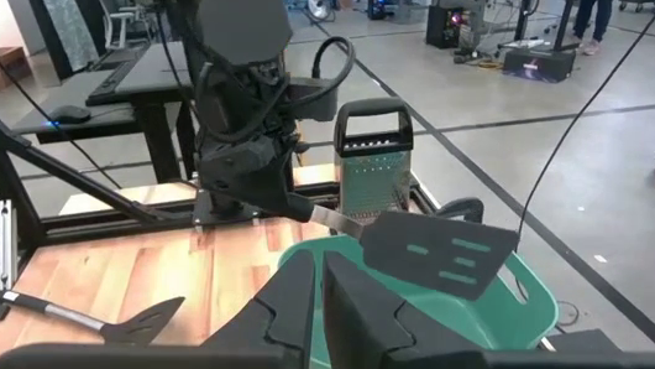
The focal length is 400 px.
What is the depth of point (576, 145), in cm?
269.2
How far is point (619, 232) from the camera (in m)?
1.933
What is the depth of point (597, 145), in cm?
266.8
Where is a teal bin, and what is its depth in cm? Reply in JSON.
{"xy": [506, 323], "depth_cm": 46.4}
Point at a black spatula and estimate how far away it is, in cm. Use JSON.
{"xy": [135, 332], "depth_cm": 54.8}
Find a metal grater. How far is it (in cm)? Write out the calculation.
Location: (375, 154)
Edges: (335, 160), (409, 160)
Size in pixels = 409 - 335 = 74 px
Physical size ≈ 11.4 cm
Distance from the camera = focal length * physical size / size in pixels = 400 * 11.4 / 74 = 61.6 cm
